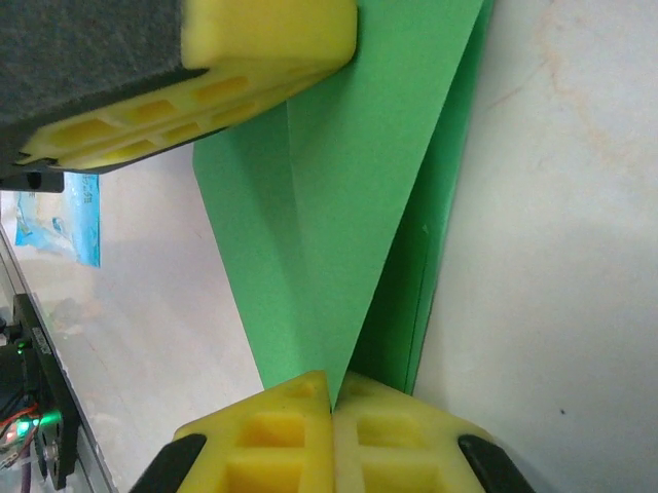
**Could you estimate how far pixel [514, 116] is from the camera? Answer in millimeters.**
Pixel [514, 116] sits about 67 mm away.

**How far from the camera would you say pixel [518, 127] is? Answer in millimeters.**
Maybe 67 mm.

**Which is closer to the camera if you compare pixel [31, 259] and pixel [190, 146]?**
Pixel [190, 146], by the look of it.

